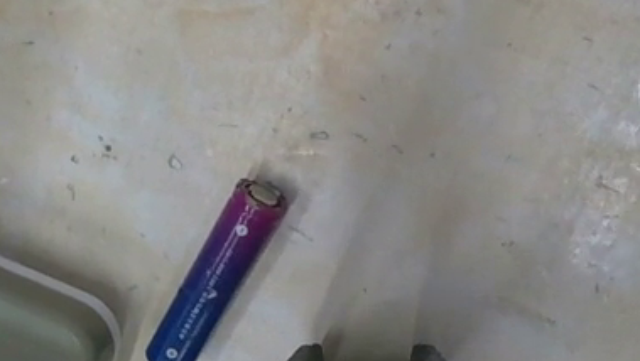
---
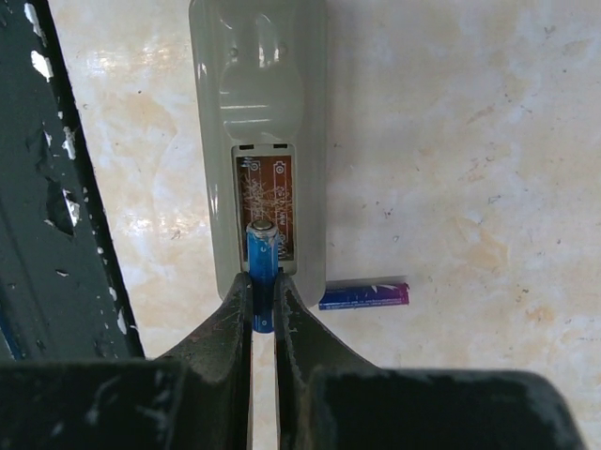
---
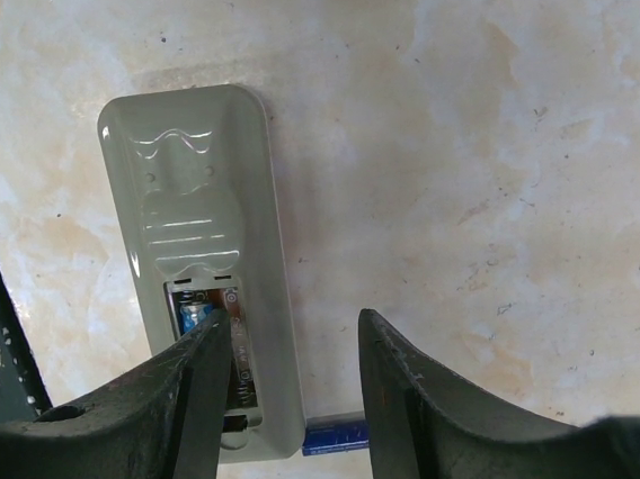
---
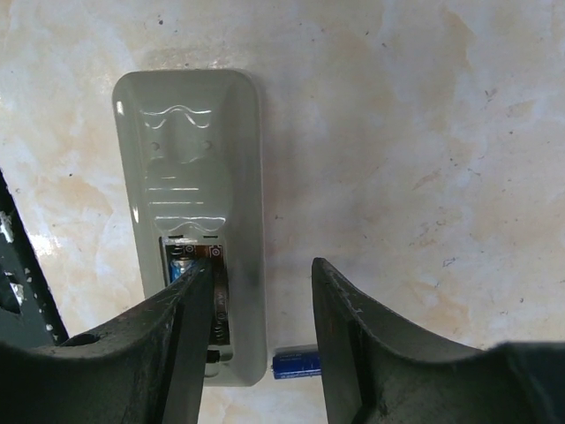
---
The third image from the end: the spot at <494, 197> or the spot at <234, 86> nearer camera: The spot at <234, 86>
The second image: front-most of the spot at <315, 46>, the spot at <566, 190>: The spot at <315, 46>
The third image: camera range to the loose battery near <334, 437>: 18.5 cm
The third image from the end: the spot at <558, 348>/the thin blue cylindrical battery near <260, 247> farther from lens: The spot at <558, 348>
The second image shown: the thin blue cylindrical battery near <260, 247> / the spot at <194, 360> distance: 6.2 cm
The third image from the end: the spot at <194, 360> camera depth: 7.5 cm
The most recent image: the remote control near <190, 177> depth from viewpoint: 12.7 cm
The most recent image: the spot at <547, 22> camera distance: 13.1 cm
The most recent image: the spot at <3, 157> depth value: 14.7 cm
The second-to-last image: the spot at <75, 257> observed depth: 16.9 cm
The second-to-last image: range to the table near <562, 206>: 16.7 cm
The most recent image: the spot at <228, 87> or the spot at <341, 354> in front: The spot at <341, 354>
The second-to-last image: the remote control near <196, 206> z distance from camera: 14.1 cm
